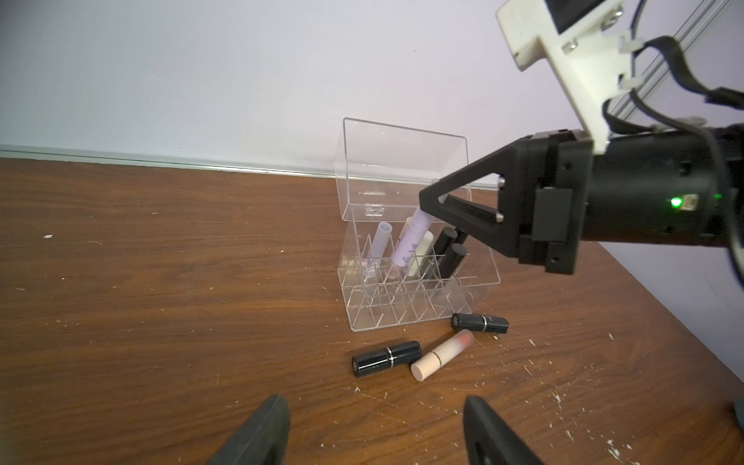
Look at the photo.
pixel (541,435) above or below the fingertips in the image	below
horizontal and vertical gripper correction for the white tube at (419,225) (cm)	right: 4.3, up: 0.1
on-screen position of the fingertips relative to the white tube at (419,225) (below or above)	below
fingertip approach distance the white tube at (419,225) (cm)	16.0
